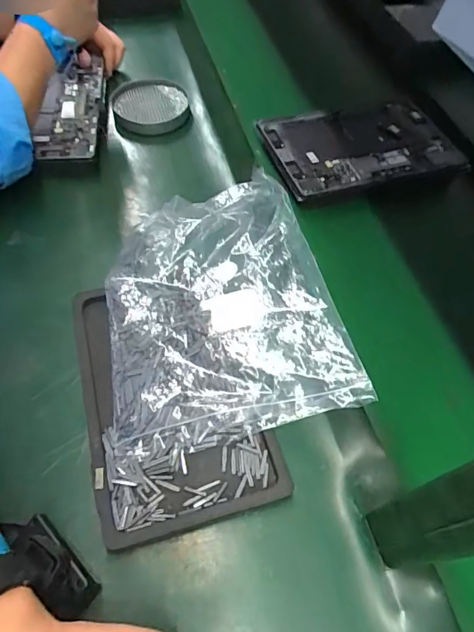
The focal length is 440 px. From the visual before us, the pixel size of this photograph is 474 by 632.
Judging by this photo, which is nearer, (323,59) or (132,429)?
(132,429)

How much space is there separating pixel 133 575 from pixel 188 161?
49.7 cm

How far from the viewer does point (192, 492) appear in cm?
35.6

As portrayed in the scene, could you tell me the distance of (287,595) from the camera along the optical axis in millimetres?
334

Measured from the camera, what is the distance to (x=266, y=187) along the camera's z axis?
0.504 meters

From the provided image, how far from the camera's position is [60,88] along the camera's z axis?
643 millimetres

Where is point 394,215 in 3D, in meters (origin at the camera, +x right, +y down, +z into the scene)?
(0.214, -0.136, 0.606)

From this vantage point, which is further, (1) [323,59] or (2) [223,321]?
(1) [323,59]

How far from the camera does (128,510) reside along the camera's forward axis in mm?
342

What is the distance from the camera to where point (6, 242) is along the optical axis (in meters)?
0.498

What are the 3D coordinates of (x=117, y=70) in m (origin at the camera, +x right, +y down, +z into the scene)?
(-0.194, -0.395, 0.704)

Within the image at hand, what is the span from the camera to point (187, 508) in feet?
1.142

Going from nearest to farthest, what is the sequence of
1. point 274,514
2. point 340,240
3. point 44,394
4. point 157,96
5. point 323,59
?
point 274,514 < point 44,394 < point 340,240 < point 157,96 < point 323,59

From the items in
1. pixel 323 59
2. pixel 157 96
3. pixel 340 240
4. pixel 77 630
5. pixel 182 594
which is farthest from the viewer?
pixel 323 59

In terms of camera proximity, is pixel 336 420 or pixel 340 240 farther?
pixel 340 240

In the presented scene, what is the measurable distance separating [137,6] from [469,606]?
102.1cm

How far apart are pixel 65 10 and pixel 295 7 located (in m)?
0.821

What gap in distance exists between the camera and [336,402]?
1.220 ft

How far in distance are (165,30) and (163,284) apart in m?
0.609

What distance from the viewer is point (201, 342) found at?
1.374ft

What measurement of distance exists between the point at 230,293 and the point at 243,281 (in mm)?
19

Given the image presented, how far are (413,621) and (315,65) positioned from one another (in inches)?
51.00

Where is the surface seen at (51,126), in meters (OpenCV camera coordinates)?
(-0.261, -0.267, 0.612)
